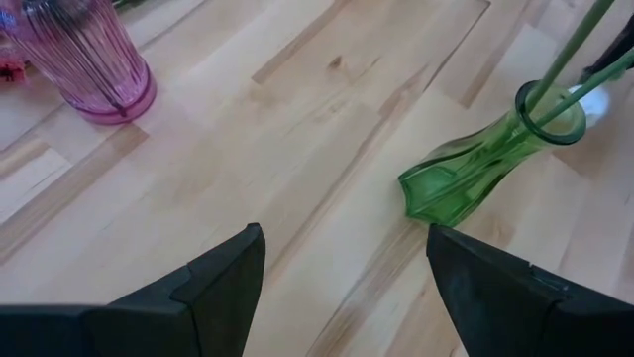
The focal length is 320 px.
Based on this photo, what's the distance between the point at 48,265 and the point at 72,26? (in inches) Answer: 6.1 in
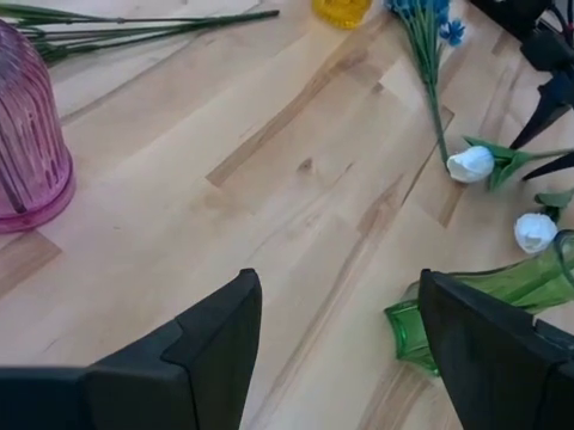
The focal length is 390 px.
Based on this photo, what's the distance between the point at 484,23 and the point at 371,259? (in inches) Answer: 18.9 in
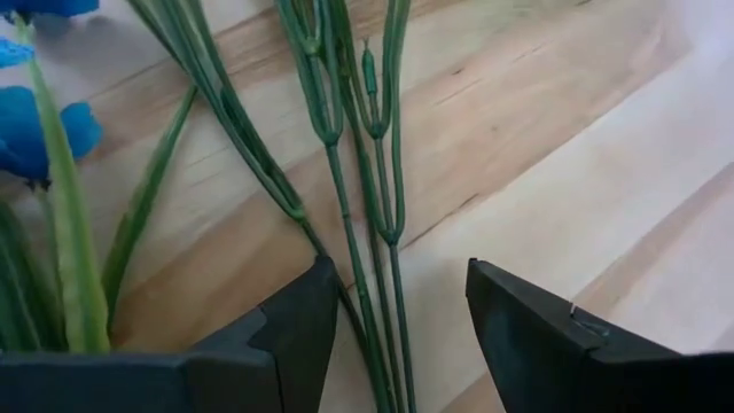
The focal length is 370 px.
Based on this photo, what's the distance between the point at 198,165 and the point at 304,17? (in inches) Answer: 2.1 in
